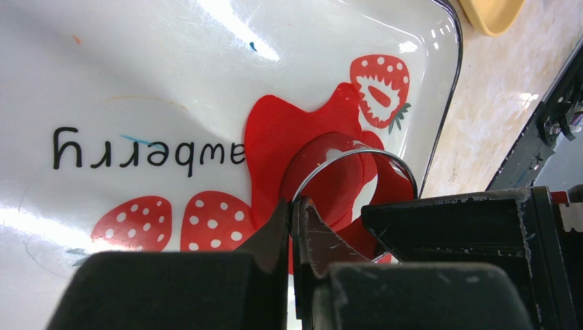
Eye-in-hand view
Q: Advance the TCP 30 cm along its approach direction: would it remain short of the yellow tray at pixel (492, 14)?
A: no
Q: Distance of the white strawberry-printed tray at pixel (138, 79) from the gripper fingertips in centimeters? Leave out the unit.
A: 8.8
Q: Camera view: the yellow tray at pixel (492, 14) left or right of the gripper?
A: right
